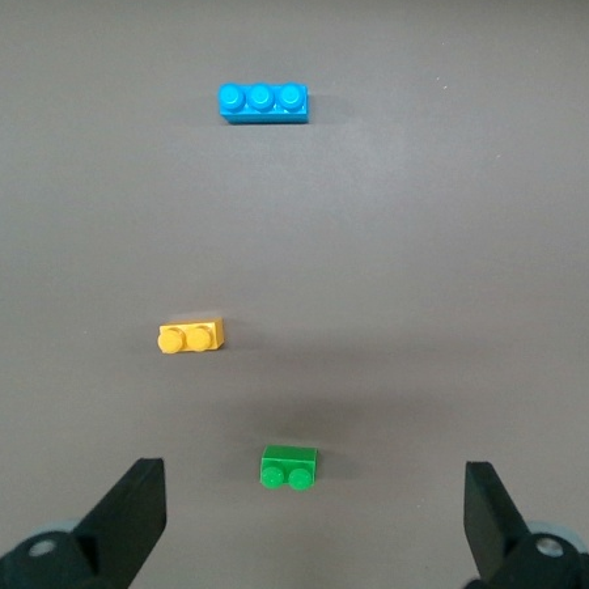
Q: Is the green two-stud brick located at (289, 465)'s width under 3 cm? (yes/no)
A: no
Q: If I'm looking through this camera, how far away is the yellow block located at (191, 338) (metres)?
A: 0.556 m
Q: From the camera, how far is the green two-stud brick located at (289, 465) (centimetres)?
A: 58.8 cm
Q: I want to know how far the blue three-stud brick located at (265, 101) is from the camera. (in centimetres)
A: 54.3 cm
